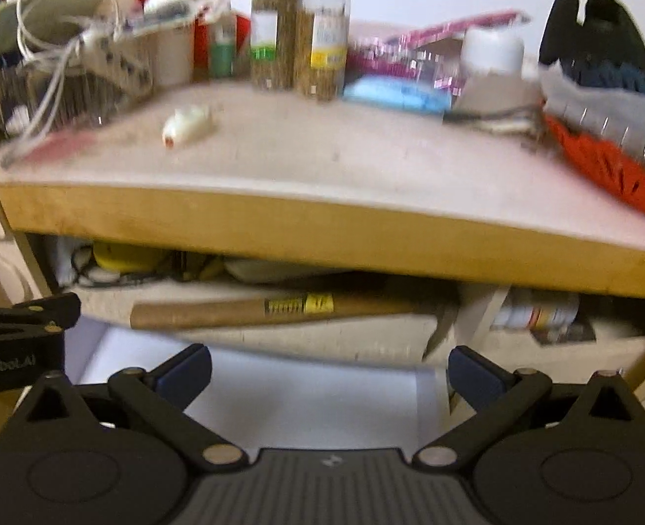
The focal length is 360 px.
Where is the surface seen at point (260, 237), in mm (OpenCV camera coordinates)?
(-41, -16, 239)

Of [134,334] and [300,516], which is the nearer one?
[300,516]

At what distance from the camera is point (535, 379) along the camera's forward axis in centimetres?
8.0

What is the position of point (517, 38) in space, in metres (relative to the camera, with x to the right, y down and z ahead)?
(0.253, -0.292, 0.363)

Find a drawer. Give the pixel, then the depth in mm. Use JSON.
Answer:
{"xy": [306, 396], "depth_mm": 390}

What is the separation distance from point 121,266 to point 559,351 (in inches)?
17.80

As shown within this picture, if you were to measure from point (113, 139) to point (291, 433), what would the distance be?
0.34 metres

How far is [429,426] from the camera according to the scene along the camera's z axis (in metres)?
0.33

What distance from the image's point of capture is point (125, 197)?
229mm

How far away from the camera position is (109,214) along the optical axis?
0.24 m

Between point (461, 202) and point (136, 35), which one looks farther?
point (136, 35)

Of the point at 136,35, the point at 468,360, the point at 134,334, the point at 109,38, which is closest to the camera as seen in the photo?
the point at 468,360

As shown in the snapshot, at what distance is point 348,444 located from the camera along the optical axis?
0.35 meters

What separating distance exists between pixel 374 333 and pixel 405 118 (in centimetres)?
21.8

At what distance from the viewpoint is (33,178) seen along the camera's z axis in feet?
0.74

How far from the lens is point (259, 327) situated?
0.35 metres

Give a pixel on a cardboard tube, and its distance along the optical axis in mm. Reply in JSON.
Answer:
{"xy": [282, 309], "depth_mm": 341}

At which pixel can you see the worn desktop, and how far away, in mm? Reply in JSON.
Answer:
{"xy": [331, 159], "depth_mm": 251}

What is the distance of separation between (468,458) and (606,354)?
0.34 m

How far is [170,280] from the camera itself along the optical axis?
0.39m
